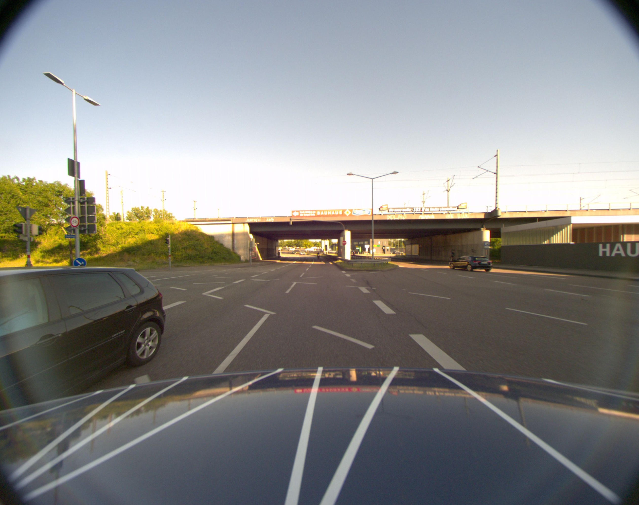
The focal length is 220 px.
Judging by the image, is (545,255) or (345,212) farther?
(345,212)

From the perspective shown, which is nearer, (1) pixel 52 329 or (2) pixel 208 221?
(1) pixel 52 329

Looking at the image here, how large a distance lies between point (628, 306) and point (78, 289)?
45.0 feet

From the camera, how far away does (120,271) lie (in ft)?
67.3

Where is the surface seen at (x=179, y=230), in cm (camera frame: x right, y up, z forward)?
(-2081, 355, 3296)

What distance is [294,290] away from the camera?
1003 centimetres

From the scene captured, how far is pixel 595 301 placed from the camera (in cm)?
793

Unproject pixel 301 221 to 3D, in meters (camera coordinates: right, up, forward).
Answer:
(-2.98, 5.08, 34.10)

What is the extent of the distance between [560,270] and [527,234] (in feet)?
21.3

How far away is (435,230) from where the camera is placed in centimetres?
3738

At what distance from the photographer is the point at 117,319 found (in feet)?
9.05

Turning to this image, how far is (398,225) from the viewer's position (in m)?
34.4

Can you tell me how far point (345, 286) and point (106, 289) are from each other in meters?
9.13

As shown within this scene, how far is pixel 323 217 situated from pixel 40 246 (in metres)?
40.4

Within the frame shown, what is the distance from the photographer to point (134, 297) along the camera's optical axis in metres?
3.17

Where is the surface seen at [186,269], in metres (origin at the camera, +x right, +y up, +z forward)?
(-13.77, -1.53, 23.09)

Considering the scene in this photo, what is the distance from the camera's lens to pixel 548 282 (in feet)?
44.6

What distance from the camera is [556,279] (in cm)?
1487

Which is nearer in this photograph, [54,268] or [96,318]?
[96,318]

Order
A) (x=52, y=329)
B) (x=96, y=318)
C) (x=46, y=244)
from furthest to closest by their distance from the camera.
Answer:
1. (x=46, y=244)
2. (x=96, y=318)
3. (x=52, y=329)

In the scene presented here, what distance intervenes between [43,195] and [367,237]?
161 ft

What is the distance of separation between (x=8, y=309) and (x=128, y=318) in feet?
3.26

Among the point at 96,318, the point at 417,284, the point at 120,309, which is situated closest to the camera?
the point at 96,318
